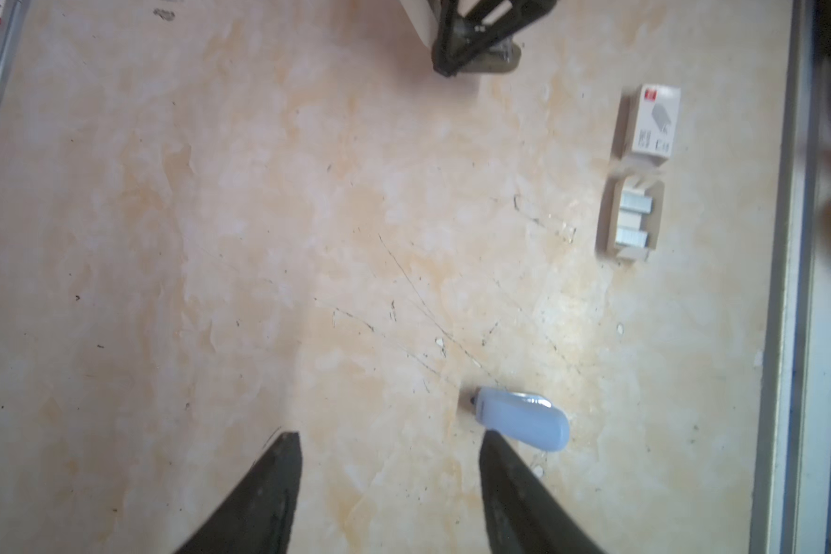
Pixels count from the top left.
<question>Robot self-check: advance 40 centimetres in gripper direction; still short of the card tray at (657, 212)? True or false?</question>
<answer>False.</answer>
<question>How far to go forward till I'm level with the white sleeve at (652, 119)?</question>
<answer>20.9 centimetres.</answer>
<question>From the wrist cam's point of view, where is the card tray at (657, 212) relative to the gripper's aim, horizontally and vertically?</question>
<answer>Right 21.4 centimetres / up 1.4 centimetres.</answer>
<question>The white sleeve at (652, 119) relative to the end effector axis, up/down, as seen from the wrist camera?</question>
<answer>Up 7.5 centimetres.</answer>
